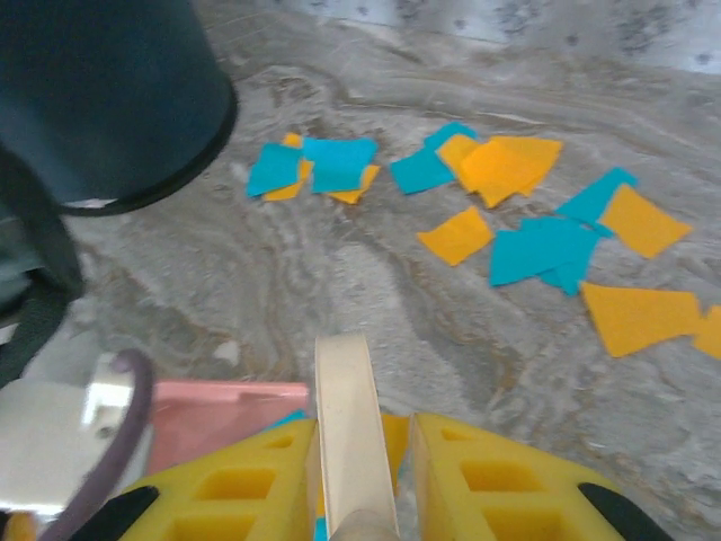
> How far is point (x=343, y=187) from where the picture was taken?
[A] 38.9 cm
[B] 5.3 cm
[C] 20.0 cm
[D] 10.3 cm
[A] 38.9 cm
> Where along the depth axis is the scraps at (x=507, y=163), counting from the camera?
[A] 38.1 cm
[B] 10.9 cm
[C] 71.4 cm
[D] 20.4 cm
[A] 38.1 cm
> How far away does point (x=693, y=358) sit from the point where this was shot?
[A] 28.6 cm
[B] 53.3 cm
[A] 28.6 cm
